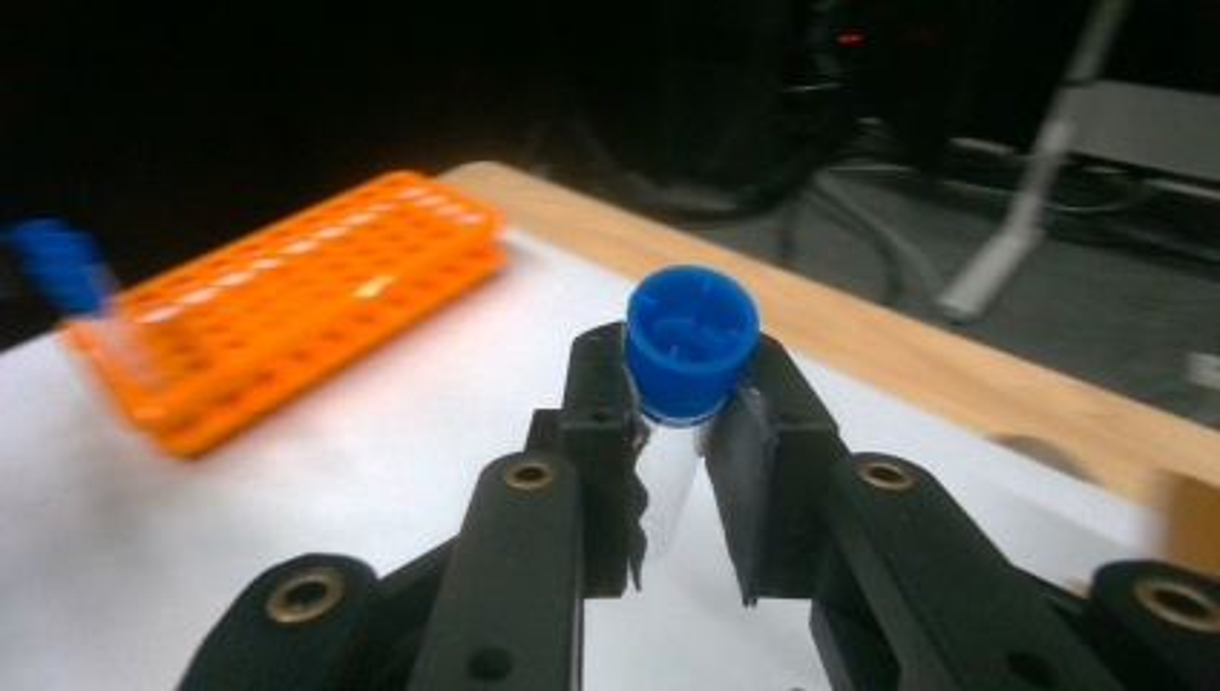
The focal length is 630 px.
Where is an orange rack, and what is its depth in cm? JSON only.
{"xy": [248, 323], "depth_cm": 35.2}
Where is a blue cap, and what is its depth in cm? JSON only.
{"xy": [692, 315], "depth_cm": 8.9}
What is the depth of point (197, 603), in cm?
27.6
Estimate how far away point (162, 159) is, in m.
0.831
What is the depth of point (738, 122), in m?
1.499
